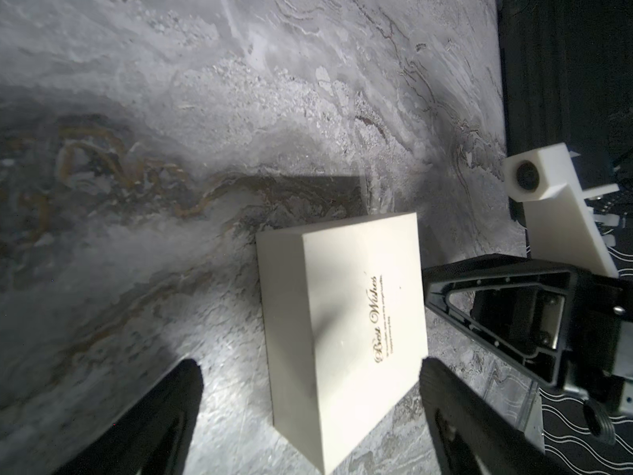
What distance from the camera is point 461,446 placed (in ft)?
0.269

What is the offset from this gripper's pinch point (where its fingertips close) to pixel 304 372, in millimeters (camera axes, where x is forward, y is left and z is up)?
(15, 3, -6)

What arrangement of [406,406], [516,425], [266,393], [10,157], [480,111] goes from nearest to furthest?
[10,157] → [266,393] → [406,406] → [480,111] → [516,425]

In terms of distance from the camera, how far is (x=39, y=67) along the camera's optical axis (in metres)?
0.075

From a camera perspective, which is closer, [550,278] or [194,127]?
[194,127]

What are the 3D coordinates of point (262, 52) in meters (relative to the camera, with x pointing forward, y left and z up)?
(0.128, 0.027, 0.086)

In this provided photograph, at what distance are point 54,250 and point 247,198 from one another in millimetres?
68

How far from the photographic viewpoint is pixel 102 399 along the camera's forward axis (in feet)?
0.288

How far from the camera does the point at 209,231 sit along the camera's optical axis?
110 millimetres

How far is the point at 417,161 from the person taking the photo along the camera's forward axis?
0.238m

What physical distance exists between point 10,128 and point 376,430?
0.234 meters

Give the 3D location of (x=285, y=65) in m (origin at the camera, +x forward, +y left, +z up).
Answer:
(0.137, 0.017, 0.086)

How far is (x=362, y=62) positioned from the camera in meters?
0.183

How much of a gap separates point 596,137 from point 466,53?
0.221m

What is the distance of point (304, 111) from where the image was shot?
146mm

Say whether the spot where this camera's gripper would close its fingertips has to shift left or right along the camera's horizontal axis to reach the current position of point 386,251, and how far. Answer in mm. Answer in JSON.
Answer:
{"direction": "right", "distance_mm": 38}

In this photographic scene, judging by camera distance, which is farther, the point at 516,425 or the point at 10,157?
the point at 516,425

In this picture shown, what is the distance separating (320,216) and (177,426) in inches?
4.21

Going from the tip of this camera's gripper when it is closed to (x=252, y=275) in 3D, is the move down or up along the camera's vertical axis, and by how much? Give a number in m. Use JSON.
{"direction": "up", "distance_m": 0.030}

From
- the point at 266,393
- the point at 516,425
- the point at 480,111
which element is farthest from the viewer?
the point at 516,425

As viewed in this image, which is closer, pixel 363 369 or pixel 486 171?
pixel 363 369

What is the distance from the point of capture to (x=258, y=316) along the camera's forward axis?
0.127m

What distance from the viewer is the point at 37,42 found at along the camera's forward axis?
75 mm

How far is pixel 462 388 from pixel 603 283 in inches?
6.81

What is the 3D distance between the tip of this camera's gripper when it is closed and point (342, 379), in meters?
0.025

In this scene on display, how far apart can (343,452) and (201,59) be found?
0.544 feet

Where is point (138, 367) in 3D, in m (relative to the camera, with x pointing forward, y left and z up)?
(0.094, 0.063, -0.043)
